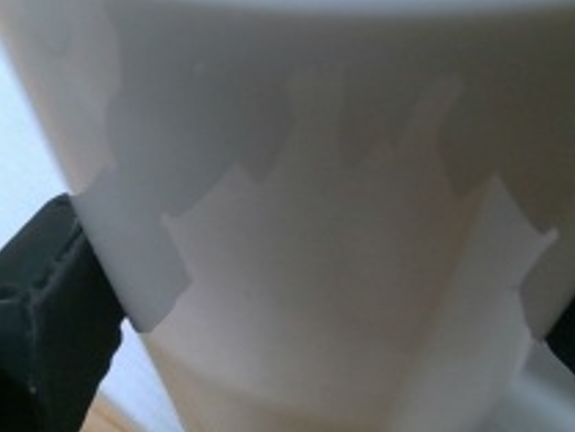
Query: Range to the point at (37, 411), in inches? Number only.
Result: 3
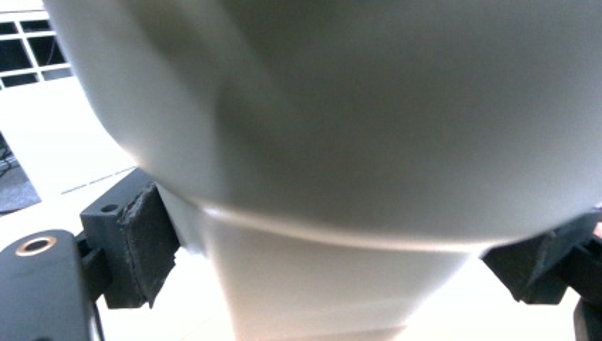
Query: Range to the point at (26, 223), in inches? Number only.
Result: 15
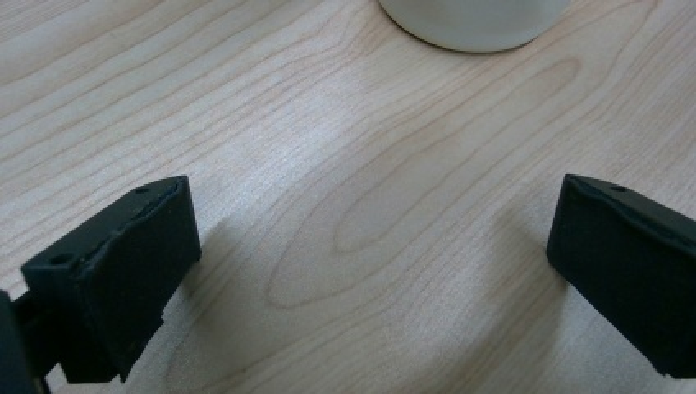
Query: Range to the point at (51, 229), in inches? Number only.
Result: 4
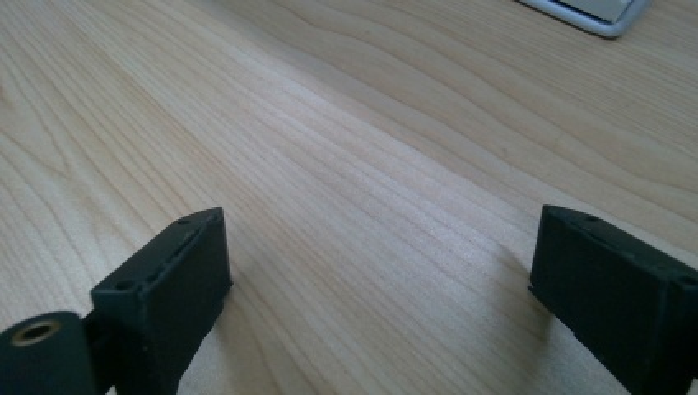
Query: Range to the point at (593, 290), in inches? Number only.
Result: 3
